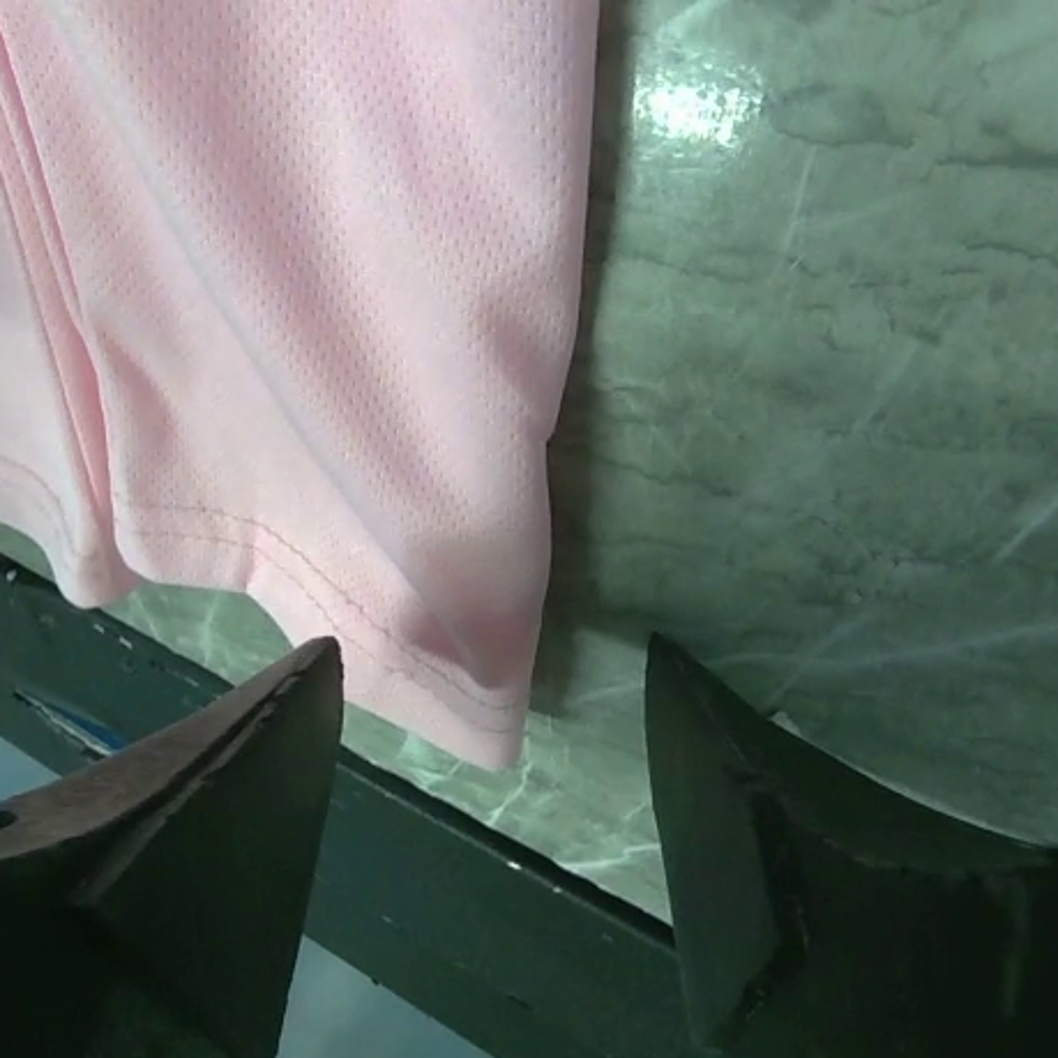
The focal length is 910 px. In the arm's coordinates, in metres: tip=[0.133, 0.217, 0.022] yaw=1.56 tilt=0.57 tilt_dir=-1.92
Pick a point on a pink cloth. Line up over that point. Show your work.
Pink cloth: at (127, 266)
Going straight down, the gripper lands at: (490, 661)
Offset right in the picture ≈ -0.074 m
Offset up in the picture ≈ 0.050 m
Picture right, in the arm's axes = (cos(yaw), sin(yaw)) = (cos(1.56), sin(1.56)) = (0.011, 1.000)
Picture up, in the arm's axes = (-sin(yaw), cos(yaw)) = (-1.000, 0.011)
Move = offset right · picture right + offset up · picture up = -0.074 · (0.011, 1.000) + 0.050 · (-1.000, 0.011) = (-0.051, -0.073) m
Target = tip + move = (0.133, 0.217) + (-0.051, -0.073) = (0.082, 0.144) m
Distance to move = √((-0.051)² + (-0.073)²) = 0.089 m
Lined up to begin with (within 0.02 m)? 0.089 ≥ 0.02, so no
